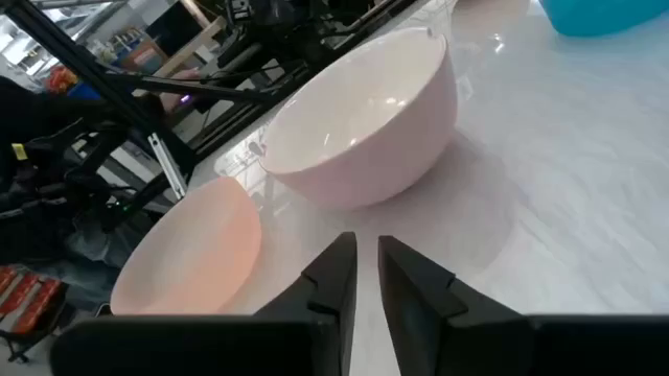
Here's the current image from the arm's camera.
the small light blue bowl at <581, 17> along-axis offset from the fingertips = 0.240 meters.
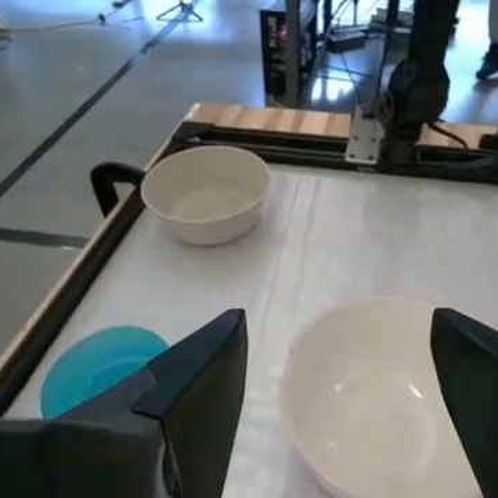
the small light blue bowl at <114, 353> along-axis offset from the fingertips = 0.286 meters.
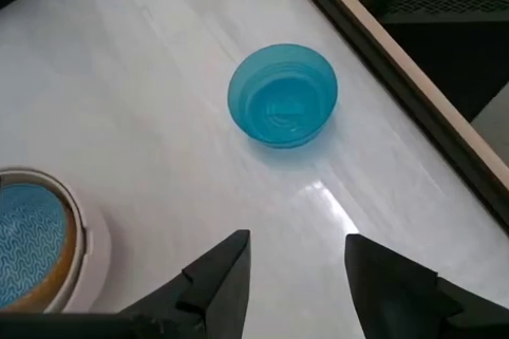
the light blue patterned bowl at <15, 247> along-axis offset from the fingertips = 0.182 meters.
